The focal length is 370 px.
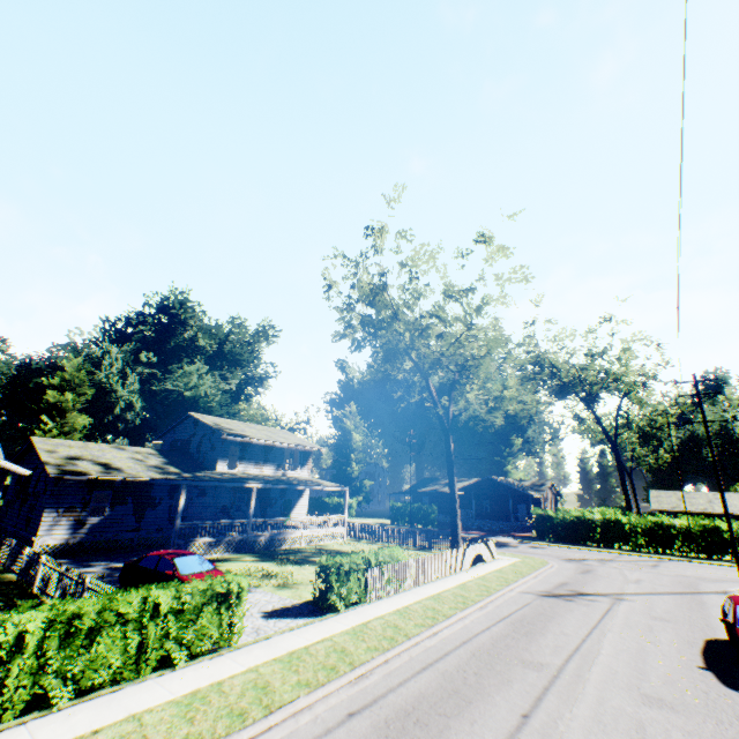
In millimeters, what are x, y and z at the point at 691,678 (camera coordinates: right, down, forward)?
(8479, 8144, 9742)

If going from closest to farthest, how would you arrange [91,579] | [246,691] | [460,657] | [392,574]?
1. [246,691]
2. [460,657]
3. [91,579]
4. [392,574]

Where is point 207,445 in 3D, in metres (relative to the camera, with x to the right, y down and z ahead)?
(-13.54, 6.31, 30.83)

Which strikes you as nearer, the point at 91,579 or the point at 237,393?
the point at 91,579

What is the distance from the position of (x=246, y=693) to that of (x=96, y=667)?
10.4 feet

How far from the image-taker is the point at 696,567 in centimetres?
2641

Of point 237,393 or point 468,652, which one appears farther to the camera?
point 237,393

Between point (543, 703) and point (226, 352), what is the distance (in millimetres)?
48707

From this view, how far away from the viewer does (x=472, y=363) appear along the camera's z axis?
1188 inches

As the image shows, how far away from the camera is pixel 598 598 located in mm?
17078

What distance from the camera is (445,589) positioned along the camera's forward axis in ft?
56.2

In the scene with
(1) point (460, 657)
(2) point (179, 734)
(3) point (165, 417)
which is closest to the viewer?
(2) point (179, 734)

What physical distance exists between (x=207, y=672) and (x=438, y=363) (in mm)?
20182

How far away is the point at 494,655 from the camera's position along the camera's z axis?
419 inches

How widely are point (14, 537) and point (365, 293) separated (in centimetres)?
2715

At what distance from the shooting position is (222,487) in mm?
29188

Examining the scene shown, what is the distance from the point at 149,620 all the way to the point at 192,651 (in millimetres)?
1989

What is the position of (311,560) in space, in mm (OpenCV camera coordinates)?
(-3625, 11879, 22969)

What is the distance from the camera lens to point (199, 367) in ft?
144

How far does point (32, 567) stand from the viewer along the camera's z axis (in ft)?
50.7

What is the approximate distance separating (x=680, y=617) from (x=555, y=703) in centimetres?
1097

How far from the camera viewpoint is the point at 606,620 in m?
14.1

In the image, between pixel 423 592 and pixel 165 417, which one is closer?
pixel 423 592
